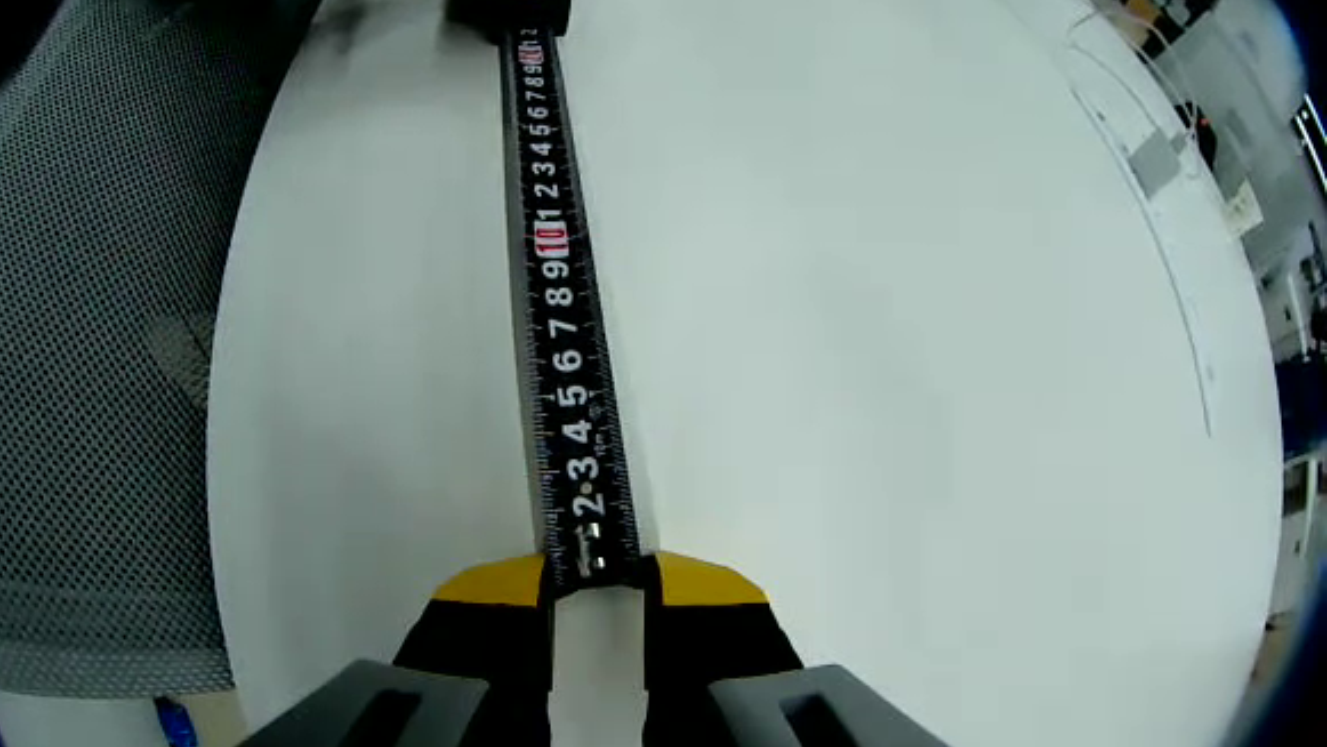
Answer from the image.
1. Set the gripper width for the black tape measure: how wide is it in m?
It measures about 0.022 meters.
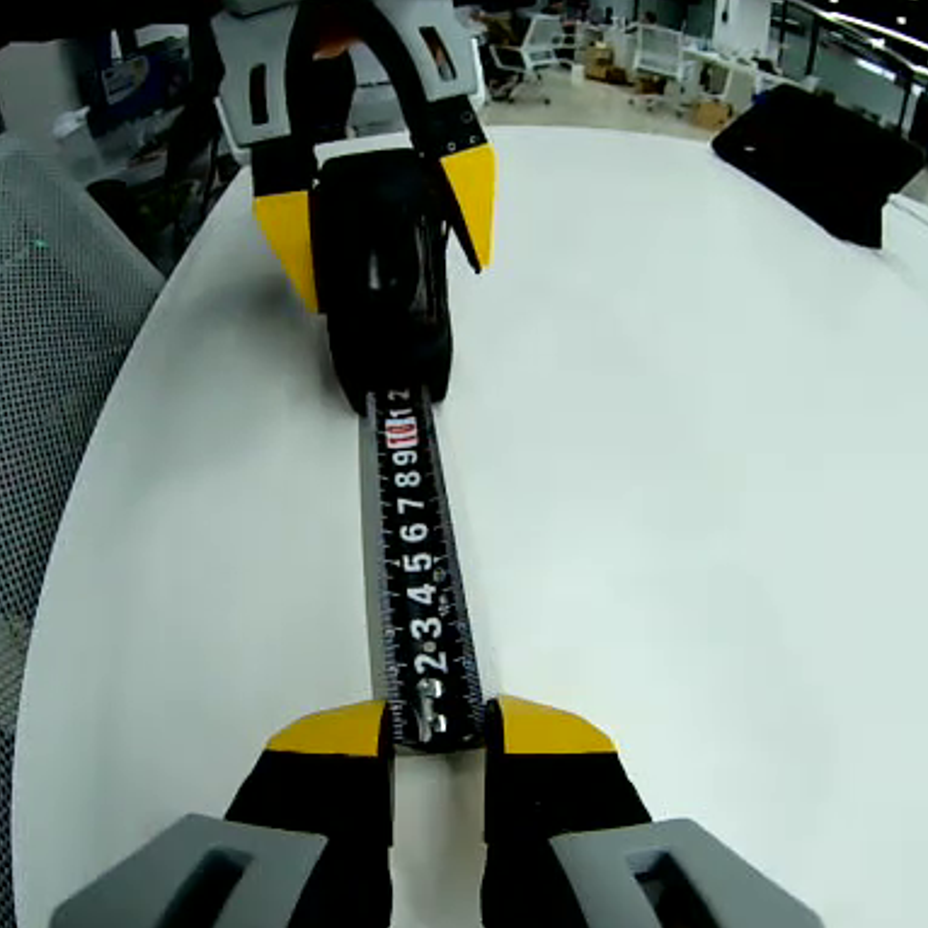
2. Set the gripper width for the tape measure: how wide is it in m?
It measures about 0.023 meters.
